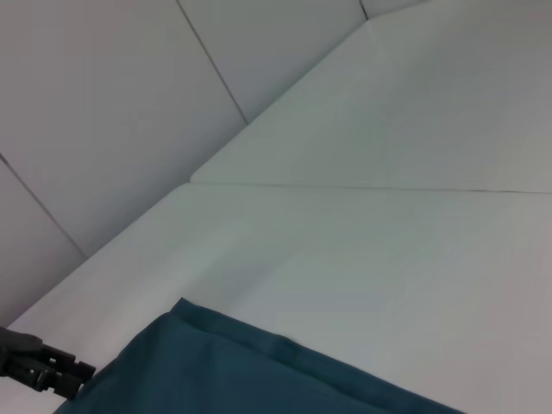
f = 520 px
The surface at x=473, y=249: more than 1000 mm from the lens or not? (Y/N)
N
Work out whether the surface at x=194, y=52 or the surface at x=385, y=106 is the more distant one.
the surface at x=194, y=52
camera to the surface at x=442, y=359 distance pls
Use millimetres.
356 mm
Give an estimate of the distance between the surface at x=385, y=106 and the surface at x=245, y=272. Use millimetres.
339 mm
